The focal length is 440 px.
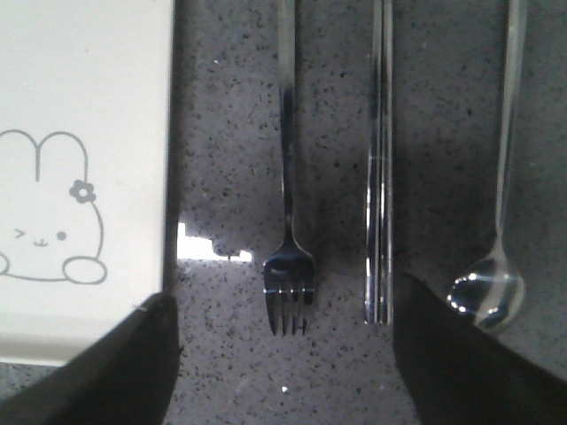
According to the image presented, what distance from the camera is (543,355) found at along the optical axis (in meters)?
0.222

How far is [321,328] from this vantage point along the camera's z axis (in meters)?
0.219

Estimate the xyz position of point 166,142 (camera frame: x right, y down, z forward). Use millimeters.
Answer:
(-52, -28, 200)

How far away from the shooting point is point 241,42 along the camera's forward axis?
0.202m

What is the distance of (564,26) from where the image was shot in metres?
0.204

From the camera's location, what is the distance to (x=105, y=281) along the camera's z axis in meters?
0.212

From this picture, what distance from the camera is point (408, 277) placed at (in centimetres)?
21.6

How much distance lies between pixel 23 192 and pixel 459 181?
0.677 feet

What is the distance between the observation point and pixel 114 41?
200mm

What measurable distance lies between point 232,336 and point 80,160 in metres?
0.112

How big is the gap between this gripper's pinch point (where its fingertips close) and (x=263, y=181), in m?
0.103

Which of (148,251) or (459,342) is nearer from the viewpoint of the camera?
(459,342)

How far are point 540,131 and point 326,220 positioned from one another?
110mm

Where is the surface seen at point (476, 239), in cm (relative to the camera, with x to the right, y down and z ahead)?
(9.5, 1.8, 21.4)

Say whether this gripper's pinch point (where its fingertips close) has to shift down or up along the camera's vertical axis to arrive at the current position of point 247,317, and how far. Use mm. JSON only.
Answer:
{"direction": "down", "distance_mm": 25}

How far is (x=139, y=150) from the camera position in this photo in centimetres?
20.5

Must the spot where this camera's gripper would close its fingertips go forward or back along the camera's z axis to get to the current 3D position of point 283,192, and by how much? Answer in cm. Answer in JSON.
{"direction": "forward", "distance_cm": 9.4}

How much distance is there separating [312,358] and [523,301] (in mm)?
108

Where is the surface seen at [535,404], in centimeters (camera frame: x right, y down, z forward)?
(3.7, 2.9, 6.4)

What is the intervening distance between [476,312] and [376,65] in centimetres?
12.9

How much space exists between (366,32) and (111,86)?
0.394ft

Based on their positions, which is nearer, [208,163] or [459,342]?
[459,342]

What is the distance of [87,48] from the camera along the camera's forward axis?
20.0 centimetres

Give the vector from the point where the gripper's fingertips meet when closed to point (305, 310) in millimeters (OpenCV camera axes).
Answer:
(9, 22, 100)

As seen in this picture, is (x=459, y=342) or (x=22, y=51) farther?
(x=22, y=51)
